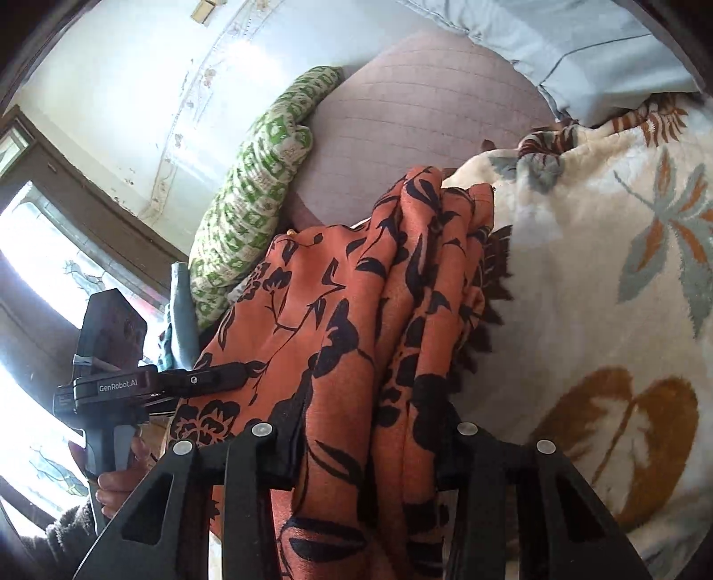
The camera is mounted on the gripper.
<question>Depth to pixel (382, 152), please.</question>
<answer>Estimated at 0.369 m.</answer>
<question>Compare the depth of pixel (421, 265) and pixel (418, 441). Which is farther?</question>
<answer>pixel (421, 265)</answer>
<question>What distance separates pixel (223, 295) from the camera?</question>
<answer>I'd estimate 0.607 m.</answer>
